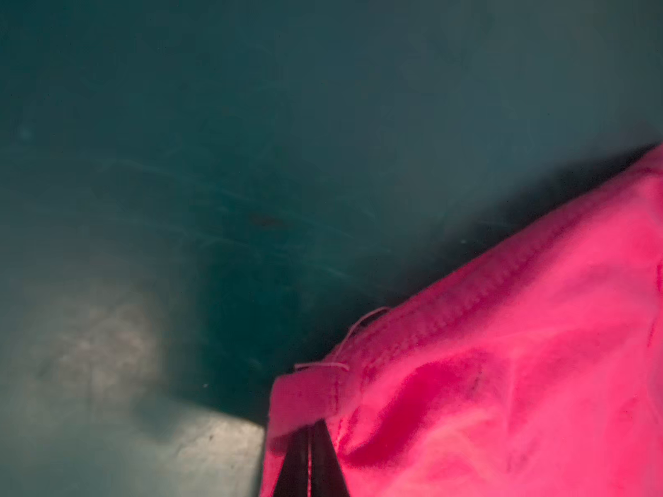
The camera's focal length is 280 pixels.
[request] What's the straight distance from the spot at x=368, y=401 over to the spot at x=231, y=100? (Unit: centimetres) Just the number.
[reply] 9.1
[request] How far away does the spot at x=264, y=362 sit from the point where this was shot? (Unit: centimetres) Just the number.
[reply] 8.1
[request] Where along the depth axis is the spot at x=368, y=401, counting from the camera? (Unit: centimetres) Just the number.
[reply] 9.1
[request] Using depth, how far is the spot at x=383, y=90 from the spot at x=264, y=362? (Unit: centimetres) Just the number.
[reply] 7.7
